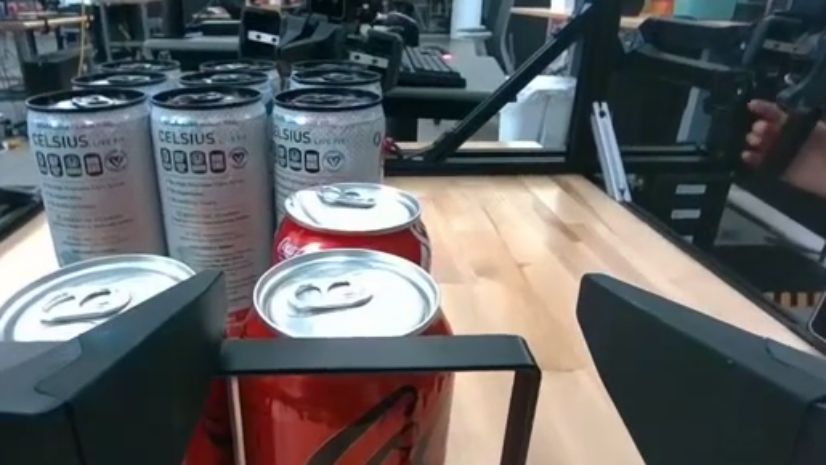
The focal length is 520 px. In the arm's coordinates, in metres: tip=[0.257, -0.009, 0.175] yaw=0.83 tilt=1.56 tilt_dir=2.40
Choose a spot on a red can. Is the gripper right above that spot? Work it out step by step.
Red can: at (340, 430)
Going straight down, the gripper lands at: (403, 340)
Gap right in the image ~ -0.014 m
Gap up in the image ~ 0.005 m, after correcting for the viewing angle (in raw pixels, the point is below the landing spot)
Image right, in the arm's axes = (cos(yaw), sin(yaw)) = (cos(0.83), sin(0.83)) = (0.675, 0.738)
Image up, in the arm's axes = (-sin(yaw), cos(yaw)) = (-0.738, 0.675)
Move = gap right * image right + gap up * image up = -0.014 * (0.675, 0.738) + 0.005 * (-0.738, 0.675) = (-0.013, -0.007) m
Goal = tip + move = (0.257, -0.009) + (-0.013, -0.007) = (0.244, -0.016) m
Distance to move = sqrt((-0.013)**2 + (-0.007)**2) = 0.015 m
Lined up (within 0.02 m)? 0.015 < 0.02, so yes
